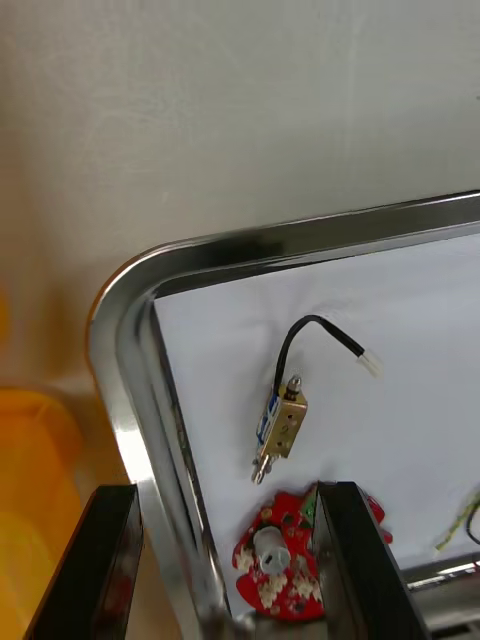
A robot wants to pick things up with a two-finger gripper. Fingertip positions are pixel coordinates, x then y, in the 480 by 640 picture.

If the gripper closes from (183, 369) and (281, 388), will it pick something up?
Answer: No

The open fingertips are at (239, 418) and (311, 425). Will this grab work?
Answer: Yes

